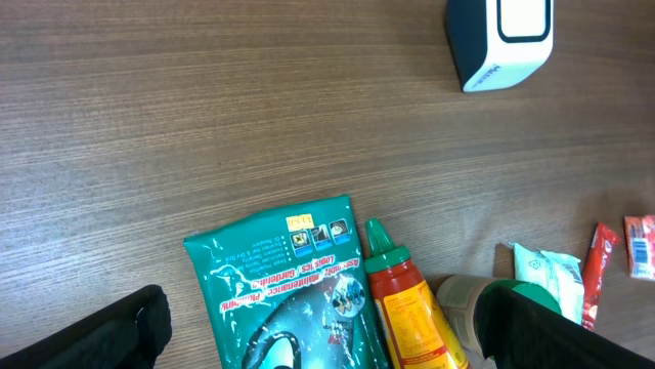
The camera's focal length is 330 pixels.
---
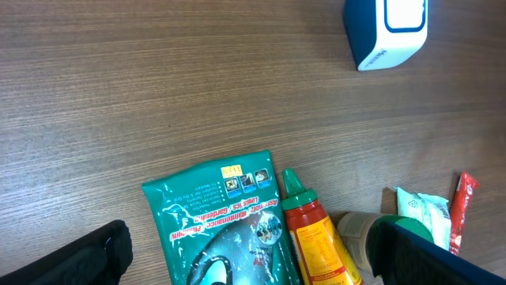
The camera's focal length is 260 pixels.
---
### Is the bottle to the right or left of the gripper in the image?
Right

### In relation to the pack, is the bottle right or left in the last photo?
Right

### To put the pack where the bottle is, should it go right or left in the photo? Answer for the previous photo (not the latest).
Right

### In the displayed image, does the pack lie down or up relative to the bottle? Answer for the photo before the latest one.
Up

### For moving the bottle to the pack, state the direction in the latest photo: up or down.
Up

